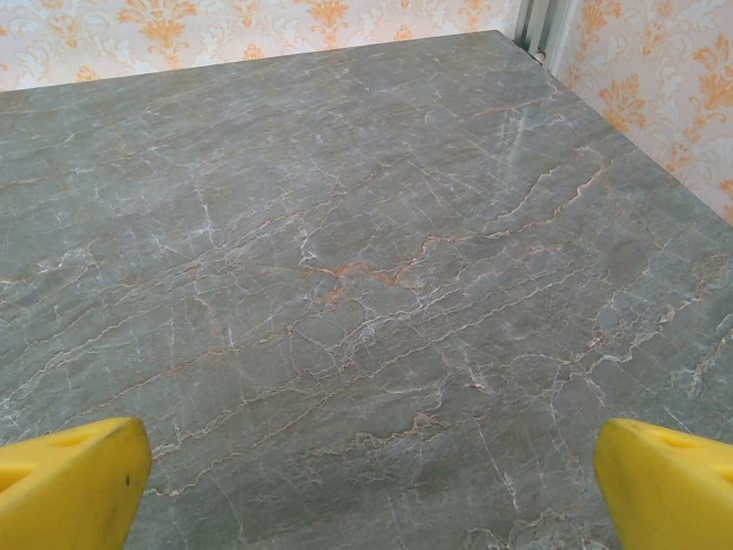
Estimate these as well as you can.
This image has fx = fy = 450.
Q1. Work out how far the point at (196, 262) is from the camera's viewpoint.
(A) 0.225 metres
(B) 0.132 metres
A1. (A) 0.225 metres

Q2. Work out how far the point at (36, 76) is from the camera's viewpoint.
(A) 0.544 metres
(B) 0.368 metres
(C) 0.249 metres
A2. (B) 0.368 metres

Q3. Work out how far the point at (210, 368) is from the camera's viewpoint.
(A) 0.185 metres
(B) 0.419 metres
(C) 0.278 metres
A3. (A) 0.185 metres

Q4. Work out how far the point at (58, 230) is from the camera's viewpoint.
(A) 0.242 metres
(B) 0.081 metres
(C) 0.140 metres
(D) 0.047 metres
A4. (A) 0.242 metres

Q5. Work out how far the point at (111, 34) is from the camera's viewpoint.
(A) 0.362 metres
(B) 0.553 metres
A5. (A) 0.362 metres

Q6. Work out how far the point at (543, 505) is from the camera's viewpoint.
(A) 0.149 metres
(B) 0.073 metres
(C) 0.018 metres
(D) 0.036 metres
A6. (A) 0.149 metres

